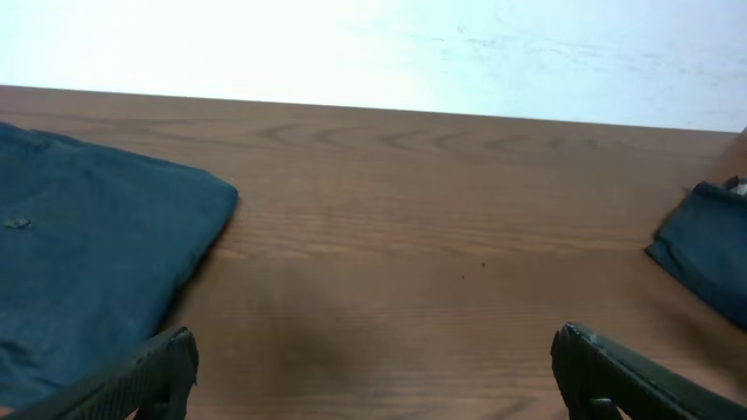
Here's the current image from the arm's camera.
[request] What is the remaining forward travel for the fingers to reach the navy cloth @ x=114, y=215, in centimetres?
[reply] About 25.2 centimeters
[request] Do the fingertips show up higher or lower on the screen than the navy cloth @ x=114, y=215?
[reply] Lower
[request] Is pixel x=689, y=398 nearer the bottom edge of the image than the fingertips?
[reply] Yes
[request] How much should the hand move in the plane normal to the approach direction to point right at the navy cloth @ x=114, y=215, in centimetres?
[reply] Left: 25.2 centimeters, down: 9.1 centimeters
